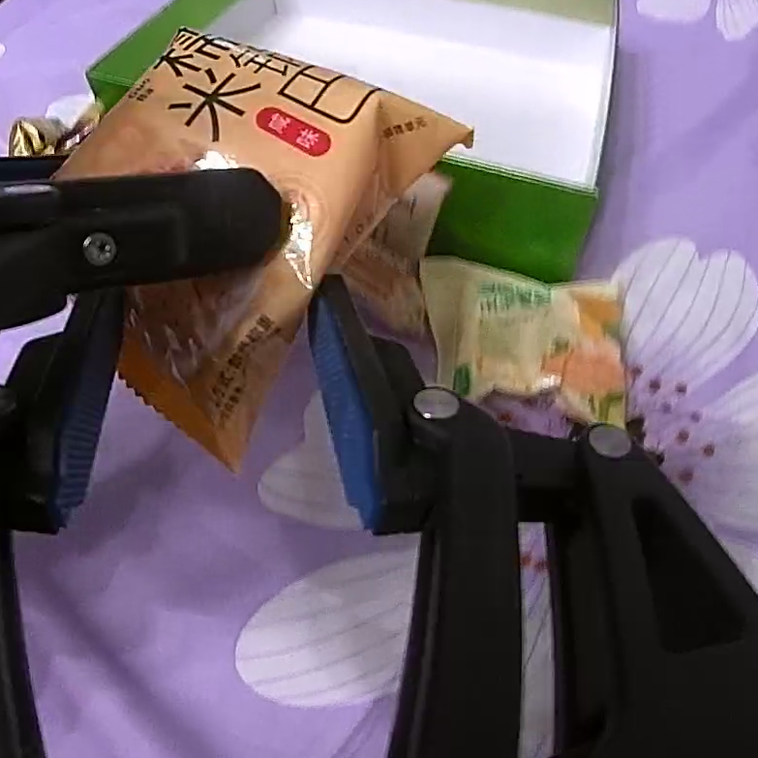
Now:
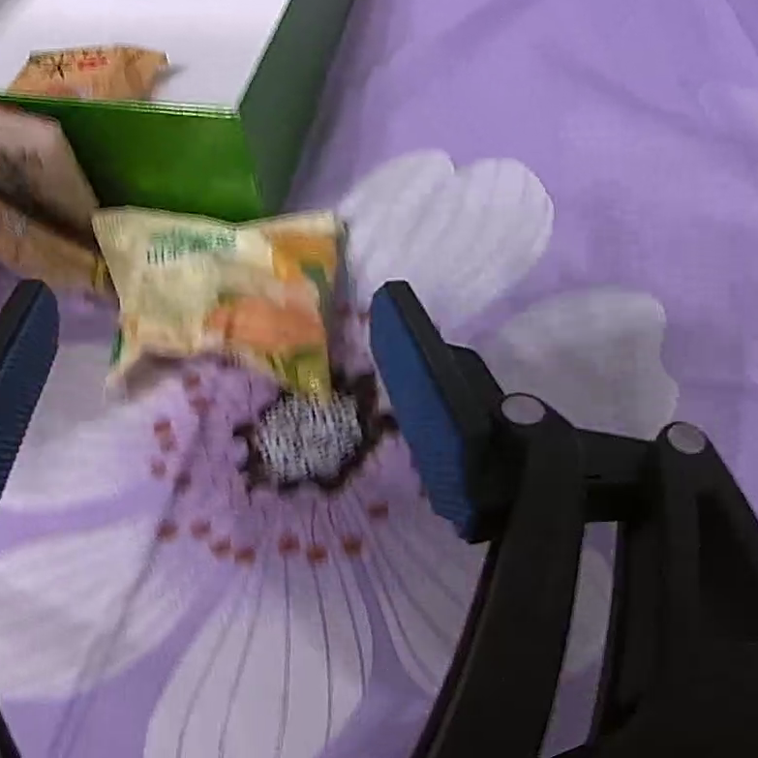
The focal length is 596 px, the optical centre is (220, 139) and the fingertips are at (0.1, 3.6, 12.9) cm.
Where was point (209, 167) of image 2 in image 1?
[531, 231]
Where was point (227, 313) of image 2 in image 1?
[562, 360]
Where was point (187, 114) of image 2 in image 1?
[556, 187]
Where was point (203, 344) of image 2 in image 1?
[540, 385]
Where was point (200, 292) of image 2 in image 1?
[534, 341]
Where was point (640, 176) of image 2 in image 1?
out of view
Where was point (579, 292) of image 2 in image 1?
out of view
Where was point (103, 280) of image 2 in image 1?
[422, 318]
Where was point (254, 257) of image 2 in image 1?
[566, 314]
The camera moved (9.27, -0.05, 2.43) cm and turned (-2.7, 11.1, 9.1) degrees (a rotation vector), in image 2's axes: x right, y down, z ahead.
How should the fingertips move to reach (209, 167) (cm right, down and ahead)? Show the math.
Same point in image 1: (531, 231)
Lens distortion: too large to triangulate
Estimated depth ≈ 20.6 cm
Right of the camera = (x - centre x) * depth / focal length = (209 - 220) * 20.6 / 596 = -0.4 cm
Down from the camera = (y - centre y) * depth / focal length = (167 - 139) * 20.6 / 596 = 1.0 cm
Offset = (right, down, depth) - fingertips = (-0.4, 1.0, 20.6) - (0.1, 3.6, 12.9) = (-0.5, -2.6, 7.7) cm
If I closed now, would that point be between the fingertips? no
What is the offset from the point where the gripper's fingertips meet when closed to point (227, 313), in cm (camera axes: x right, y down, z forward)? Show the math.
Same point in image 1: (562, 360)
Lens distortion: too large to triangulate
Estimated depth ≈ 17.6 cm
Right of the camera ≈ 0.2 cm
Down from the camera ≈ 5.3 cm
Offset = (right, down, depth) - fingertips = (0.2, 5.3, 17.6) - (0.1, 3.6, 12.9) = (0.1, 1.7, 4.7) cm
If I closed now, would that point be between the fingertips? no
